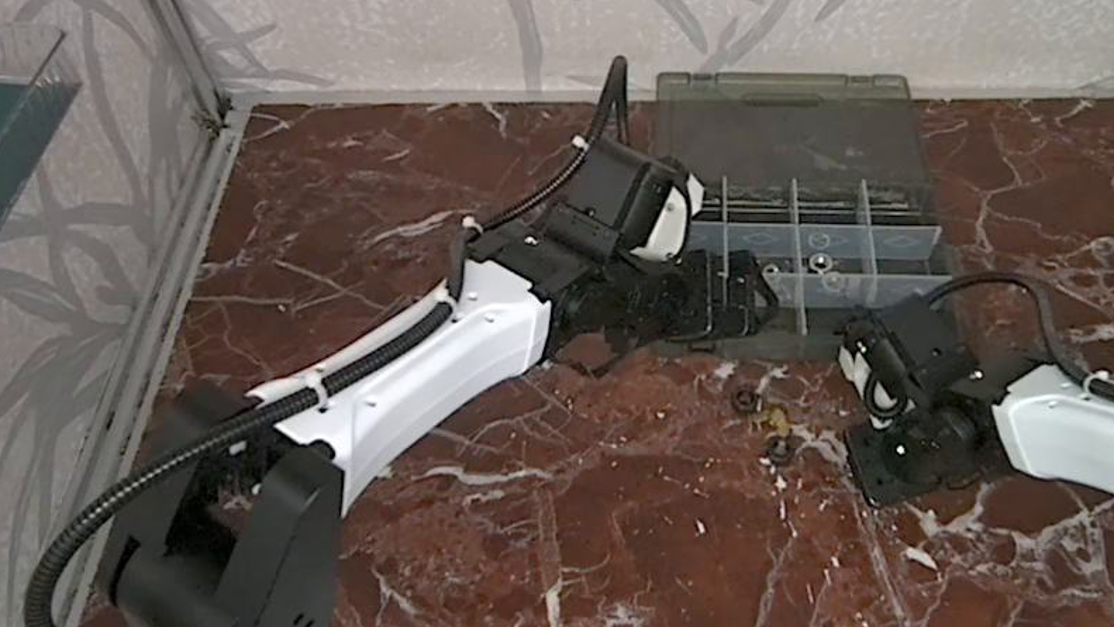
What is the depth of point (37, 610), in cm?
43.6
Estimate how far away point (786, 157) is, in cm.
119.9
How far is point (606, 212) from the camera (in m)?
0.690
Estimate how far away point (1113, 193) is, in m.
1.152
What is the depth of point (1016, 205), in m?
1.149
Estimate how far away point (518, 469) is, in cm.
94.4
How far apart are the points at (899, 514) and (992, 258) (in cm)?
31.7
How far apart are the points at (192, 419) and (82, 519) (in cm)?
6.3
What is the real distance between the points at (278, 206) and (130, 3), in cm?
26.3
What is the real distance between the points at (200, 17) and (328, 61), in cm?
14.7
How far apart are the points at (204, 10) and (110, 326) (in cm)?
36.3
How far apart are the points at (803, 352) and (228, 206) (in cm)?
64.9
